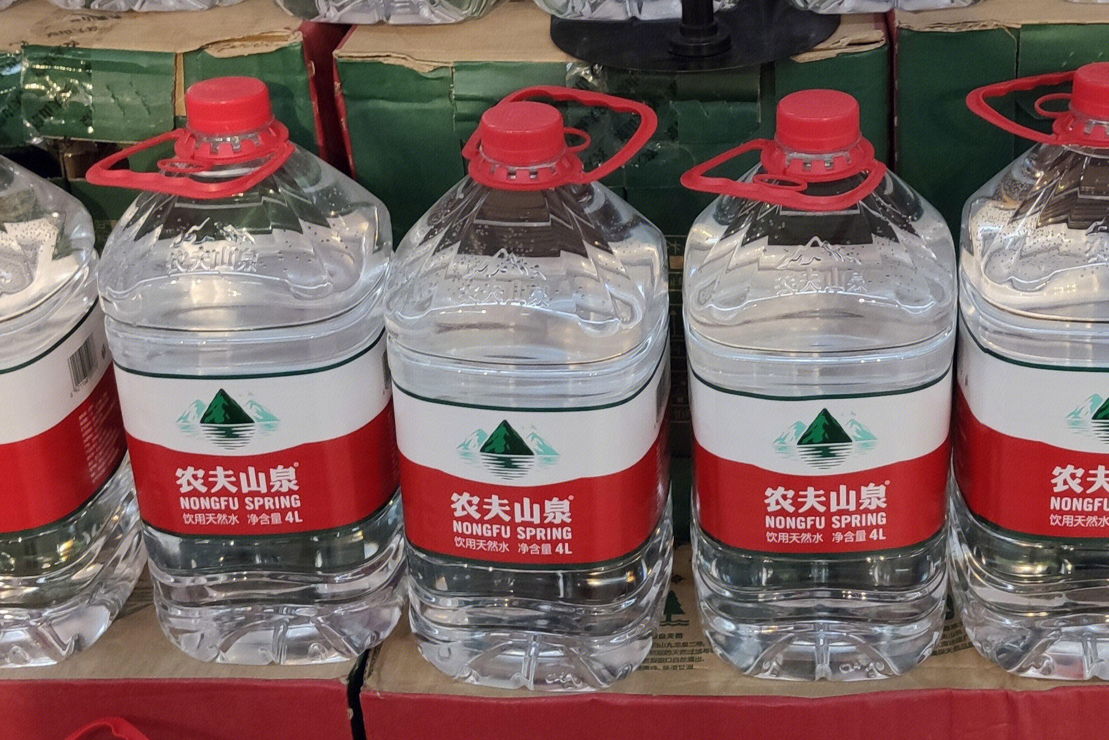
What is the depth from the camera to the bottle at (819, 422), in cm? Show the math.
Edges: (815, 88), (830, 678)
Physical size across the line of sight ≈ 32.3 cm
Size in the image = √((830 − 815)² + (678 − 88)²) = 590 px
Focal length ≈ 1790 px
Distance from the camera = focal length × physical size ÷ size in the image = 1790 × 32.3 ÷ 590 = 98.0 cm
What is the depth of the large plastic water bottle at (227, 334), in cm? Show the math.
Edges: (231, 78), (271, 663)
Physical size across the line of sight ≈ 32.7 cm
Size in the image = √((271 − 231)² + (663 − 78)²) = 586 px
Distance from the camera = focal length × physical size ÷ size in the image = 1790 × 32.7 ÷ 586 = 99.9 cm
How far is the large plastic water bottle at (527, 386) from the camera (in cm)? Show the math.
Edges: (523, 88), (531, 688)
Physical size across the line of sight ≈ 32.4 cm
Size in the image = √((531 − 523)² + (688 − 88)²) = 600 px
Distance from the camera = focal length × physical size ÷ size in the image = 1790 × 32.4 ÷ 600 = 96.7 cm
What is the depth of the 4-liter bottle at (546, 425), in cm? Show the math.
Edges: (524, 89), (531, 689)
Physical size across the line of sight ≈ 32.4 cm
Size in the image = √((531 − 524)² + (689 − 89)²) = 600 px
Distance from the camera = focal length × physical size ÷ size in the image = 1790 × 32.4 ÷ 600 = 96.7 cm
